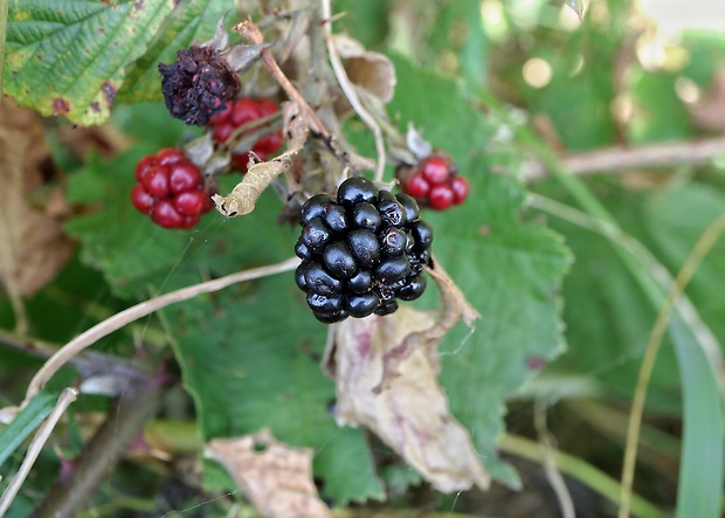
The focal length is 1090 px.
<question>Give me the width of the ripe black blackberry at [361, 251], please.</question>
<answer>0.8 inches</answer>
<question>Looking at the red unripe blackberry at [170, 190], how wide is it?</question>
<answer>0.5 inches</answer>
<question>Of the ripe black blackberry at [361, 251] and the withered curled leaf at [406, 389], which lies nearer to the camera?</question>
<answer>the ripe black blackberry</answer>
